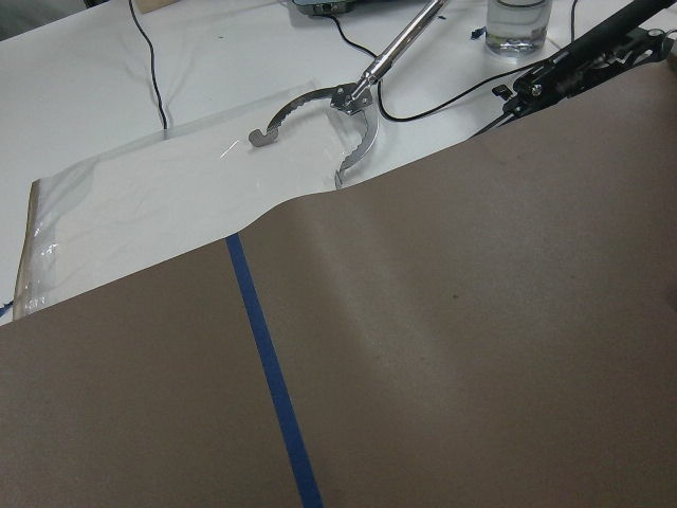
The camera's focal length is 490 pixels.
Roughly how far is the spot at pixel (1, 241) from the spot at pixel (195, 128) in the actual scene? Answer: 0.254 m
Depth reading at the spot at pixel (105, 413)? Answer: 0.302 m
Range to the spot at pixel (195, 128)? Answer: 0.604 m
